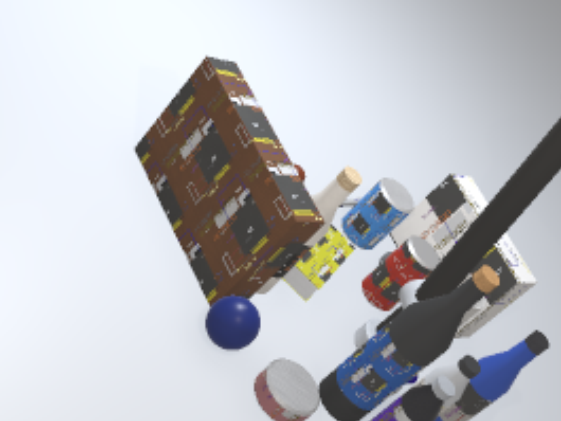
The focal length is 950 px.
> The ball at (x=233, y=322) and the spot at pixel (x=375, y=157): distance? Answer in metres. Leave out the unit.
0.73
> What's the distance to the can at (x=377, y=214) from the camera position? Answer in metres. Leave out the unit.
1.54
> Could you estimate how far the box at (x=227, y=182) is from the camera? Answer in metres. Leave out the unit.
1.25
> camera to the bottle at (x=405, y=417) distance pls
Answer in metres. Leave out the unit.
1.22
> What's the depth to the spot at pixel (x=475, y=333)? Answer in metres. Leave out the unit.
1.64
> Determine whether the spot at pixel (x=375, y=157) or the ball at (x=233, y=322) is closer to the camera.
ball at (x=233, y=322)
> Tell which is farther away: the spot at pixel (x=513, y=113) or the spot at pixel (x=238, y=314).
spot at pixel (x=513, y=113)
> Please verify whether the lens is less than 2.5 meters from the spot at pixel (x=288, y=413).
Yes
